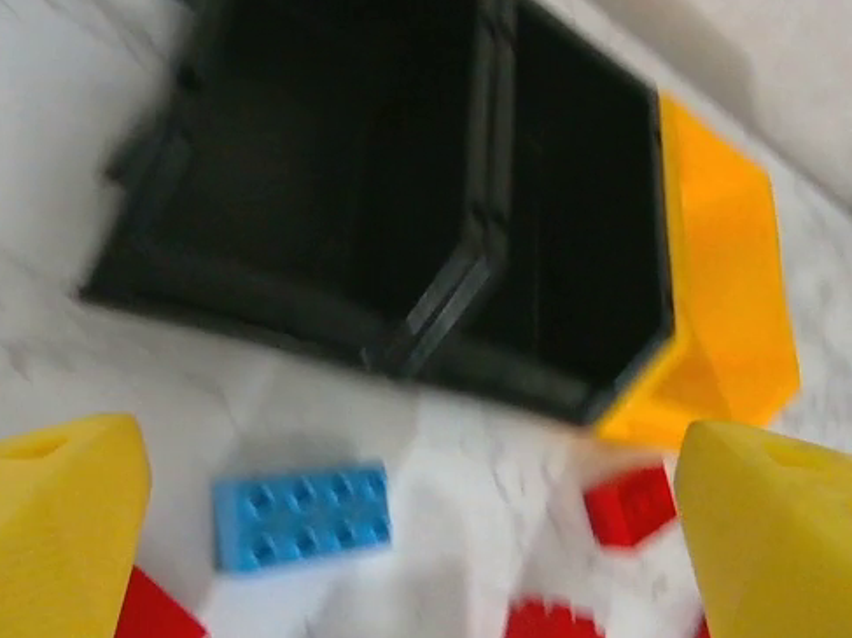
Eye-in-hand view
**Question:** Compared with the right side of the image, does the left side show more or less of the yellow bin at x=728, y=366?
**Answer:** less

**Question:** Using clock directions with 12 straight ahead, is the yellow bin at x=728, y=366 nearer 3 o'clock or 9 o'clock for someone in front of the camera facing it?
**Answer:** 9 o'clock

